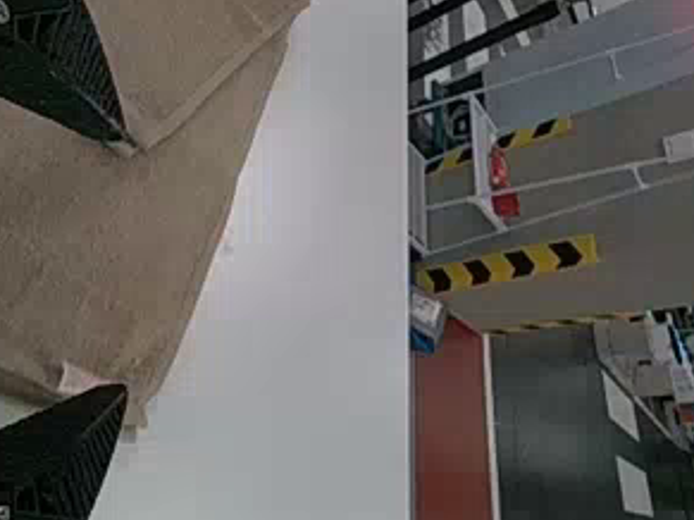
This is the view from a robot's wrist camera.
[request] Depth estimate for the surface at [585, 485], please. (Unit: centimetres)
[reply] 451.3 centimetres
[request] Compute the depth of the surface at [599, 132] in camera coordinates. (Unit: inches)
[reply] 91.5 inches
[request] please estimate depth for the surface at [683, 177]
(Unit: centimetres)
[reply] 196.1 centimetres
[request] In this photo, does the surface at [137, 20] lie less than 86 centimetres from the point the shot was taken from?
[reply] yes
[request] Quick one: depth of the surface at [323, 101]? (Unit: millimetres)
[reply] 576 millimetres
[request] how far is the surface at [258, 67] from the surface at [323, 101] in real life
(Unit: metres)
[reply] 0.133 metres
